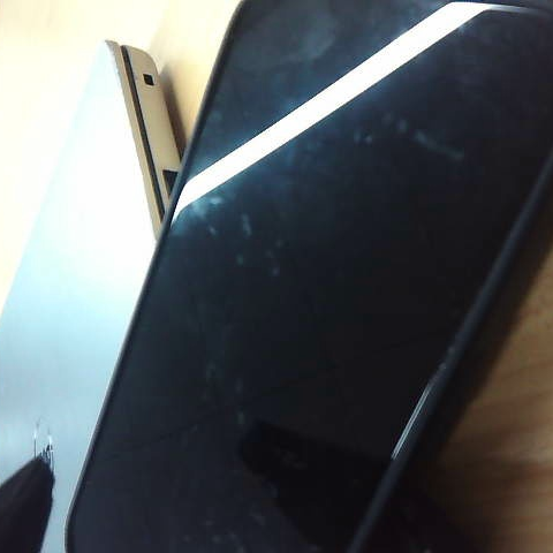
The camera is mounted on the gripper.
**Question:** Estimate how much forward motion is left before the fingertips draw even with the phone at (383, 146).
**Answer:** 2.1 centimetres.

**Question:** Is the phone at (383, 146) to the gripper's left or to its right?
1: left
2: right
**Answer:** 2

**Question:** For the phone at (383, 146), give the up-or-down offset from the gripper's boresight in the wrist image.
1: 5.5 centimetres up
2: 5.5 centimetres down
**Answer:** 1

